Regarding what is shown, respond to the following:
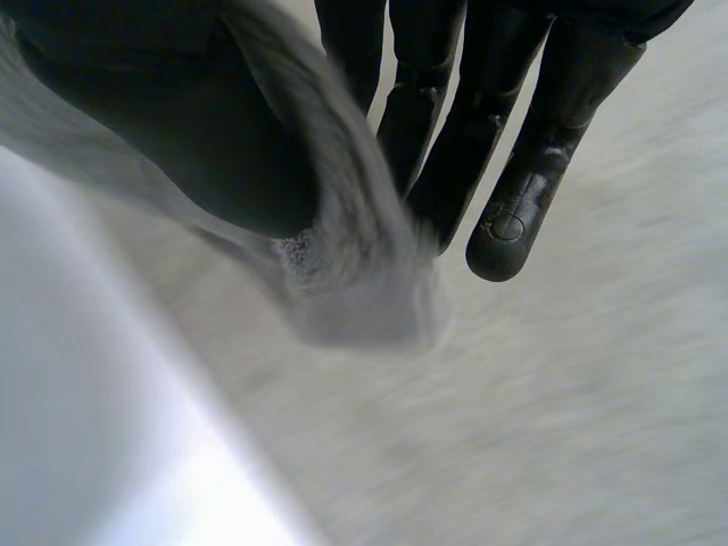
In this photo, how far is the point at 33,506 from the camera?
40.5cm

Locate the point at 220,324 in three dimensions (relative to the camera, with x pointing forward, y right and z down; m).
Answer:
(0.599, -0.187, 0.074)

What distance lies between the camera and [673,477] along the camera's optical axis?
538mm

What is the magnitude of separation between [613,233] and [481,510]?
38.5 centimetres

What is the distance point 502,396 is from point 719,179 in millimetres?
389

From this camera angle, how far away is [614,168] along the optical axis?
0.574 m

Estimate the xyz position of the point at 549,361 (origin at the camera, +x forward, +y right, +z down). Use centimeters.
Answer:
(56.0, 23.8, 11.5)

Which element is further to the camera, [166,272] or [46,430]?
[166,272]

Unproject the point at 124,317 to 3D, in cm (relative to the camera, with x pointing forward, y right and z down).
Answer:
(58.8, -31.0, 6.4)

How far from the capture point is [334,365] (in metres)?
0.582

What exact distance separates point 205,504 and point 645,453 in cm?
52.5

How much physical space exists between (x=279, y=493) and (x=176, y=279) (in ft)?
1.027

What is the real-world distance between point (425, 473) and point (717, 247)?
1.519 feet

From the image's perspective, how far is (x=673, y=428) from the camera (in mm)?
543

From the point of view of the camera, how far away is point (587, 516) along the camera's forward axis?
0.542 metres

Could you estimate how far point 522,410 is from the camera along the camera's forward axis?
0.558 metres

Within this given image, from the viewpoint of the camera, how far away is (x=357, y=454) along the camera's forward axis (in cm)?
57.0

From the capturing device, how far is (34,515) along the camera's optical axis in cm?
40.2

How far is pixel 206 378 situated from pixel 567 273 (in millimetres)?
488
